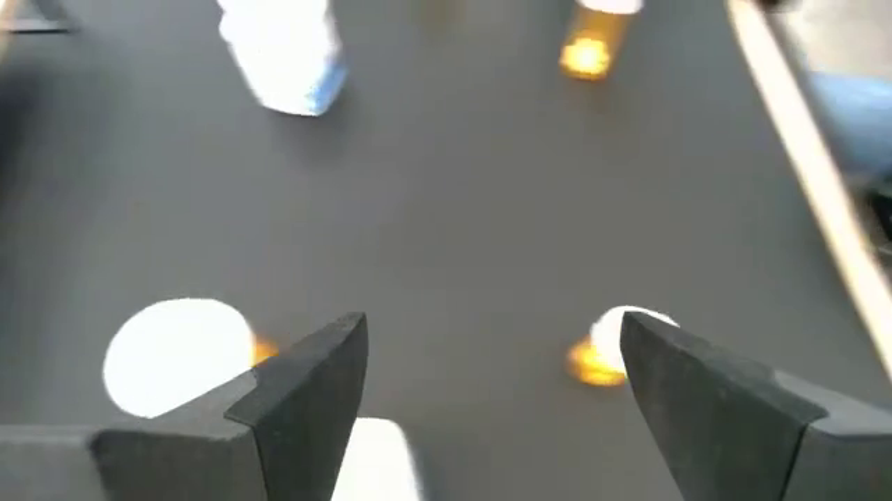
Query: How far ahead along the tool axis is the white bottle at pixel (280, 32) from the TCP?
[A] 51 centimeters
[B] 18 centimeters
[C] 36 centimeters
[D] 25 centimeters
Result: B
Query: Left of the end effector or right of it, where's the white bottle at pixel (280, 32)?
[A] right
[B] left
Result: B
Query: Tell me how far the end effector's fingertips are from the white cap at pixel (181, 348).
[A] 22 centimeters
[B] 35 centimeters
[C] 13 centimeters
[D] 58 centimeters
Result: C
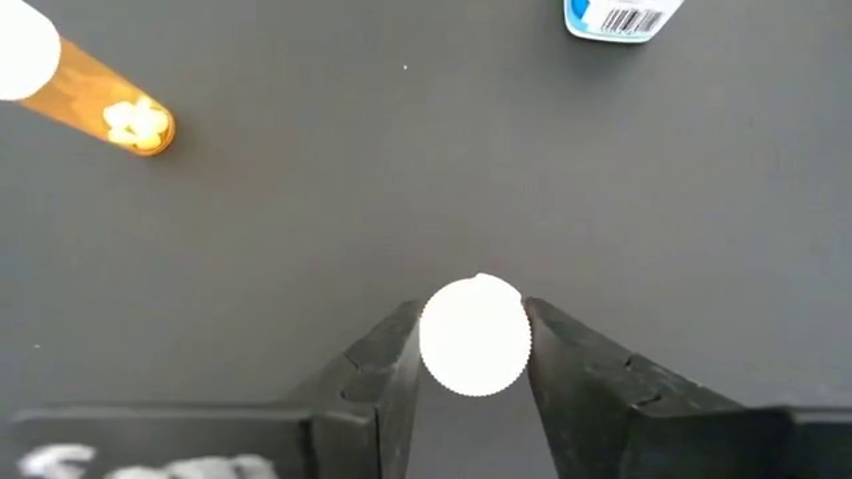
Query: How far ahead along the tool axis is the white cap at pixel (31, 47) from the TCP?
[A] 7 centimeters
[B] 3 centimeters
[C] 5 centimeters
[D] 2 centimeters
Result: B
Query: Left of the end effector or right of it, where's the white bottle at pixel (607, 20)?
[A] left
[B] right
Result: B
